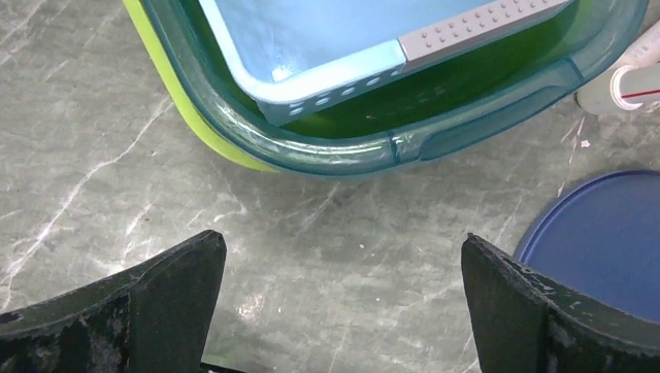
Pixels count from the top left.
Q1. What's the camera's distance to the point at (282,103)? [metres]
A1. 0.169 meters

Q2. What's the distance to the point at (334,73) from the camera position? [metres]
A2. 0.172 meters

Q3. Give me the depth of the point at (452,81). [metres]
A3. 0.320 meters

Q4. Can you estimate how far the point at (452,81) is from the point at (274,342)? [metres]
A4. 0.237 meters

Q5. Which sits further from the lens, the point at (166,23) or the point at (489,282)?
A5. the point at (166,23)

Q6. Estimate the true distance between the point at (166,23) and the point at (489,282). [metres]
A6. 0.172 meters

